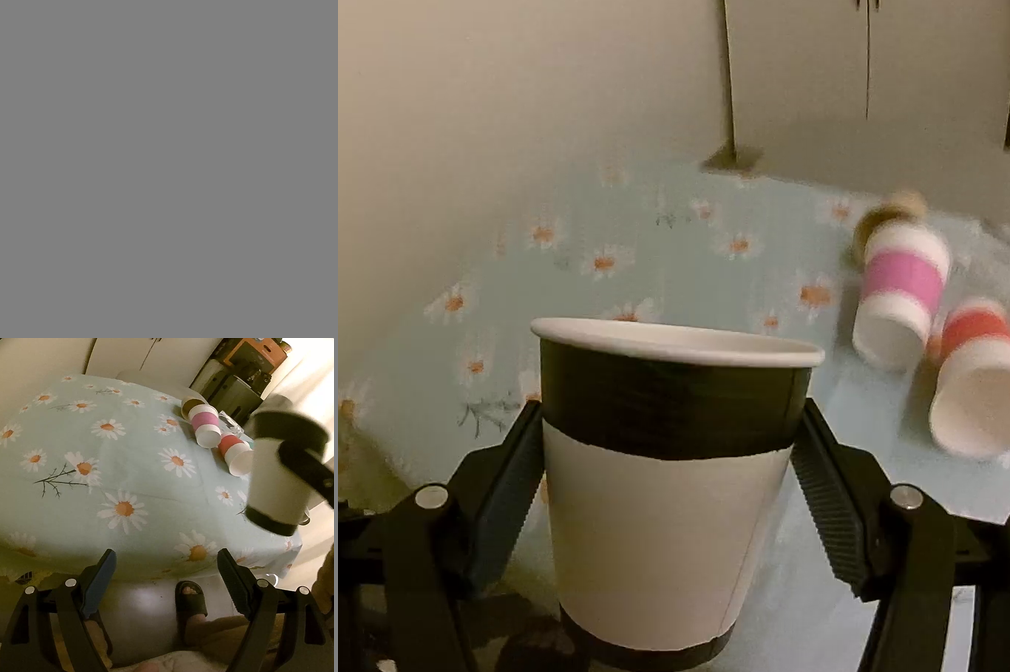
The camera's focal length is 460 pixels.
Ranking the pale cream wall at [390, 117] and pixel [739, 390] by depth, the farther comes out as the pale cream wall at [390, 117].
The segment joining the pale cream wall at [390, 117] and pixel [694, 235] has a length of 525 mm.
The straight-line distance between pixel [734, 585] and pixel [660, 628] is 21 mm.
